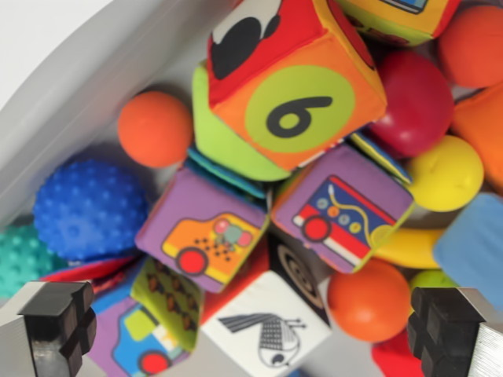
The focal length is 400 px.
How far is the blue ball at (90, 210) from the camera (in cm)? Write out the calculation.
True size ~ 7.4 cm
Endpoints: (83, 163), (98, 258)
Size in the image = sqrt((98 - 83)**2 + (258 - 163)**2) = 96 px
Distance = focal length * true size / size in the image = 400 * 7.4 / 96 = 30.8 cm
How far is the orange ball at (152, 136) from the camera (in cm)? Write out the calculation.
True size ~ 5.7 cm
Endpoints: (143, 164), (167, 94)
Size in the image = sqrt((167 - 143)**2 + (164 - 94)**2) = 74 px
Distance = focal length * true size / size in the image = 400 * 5.7 / 74 = 30.8 cm
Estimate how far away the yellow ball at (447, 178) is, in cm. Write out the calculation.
True size ~ 5.1 cm
Endpoints: (428, 150), (465, 204)
Size in the image = sqrt((465 - 428)**2 + (204 - 150)**2) = 65 px
Distance = focal length * true size / size in the image = 400 * 5.1 / 65 = 31.4 cm
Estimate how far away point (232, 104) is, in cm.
22.2
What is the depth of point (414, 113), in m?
0.279
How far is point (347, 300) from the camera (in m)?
0.335
